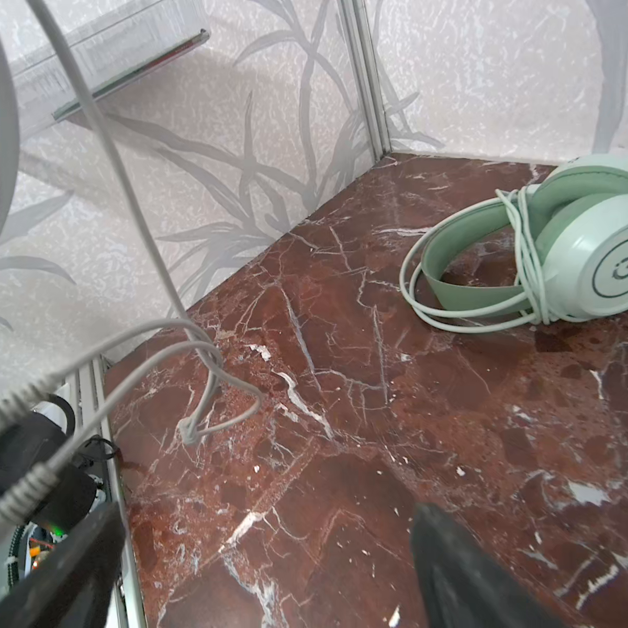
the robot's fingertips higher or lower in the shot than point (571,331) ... lower
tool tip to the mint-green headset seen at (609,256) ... 34.9 cm
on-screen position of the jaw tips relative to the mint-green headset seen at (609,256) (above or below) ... below
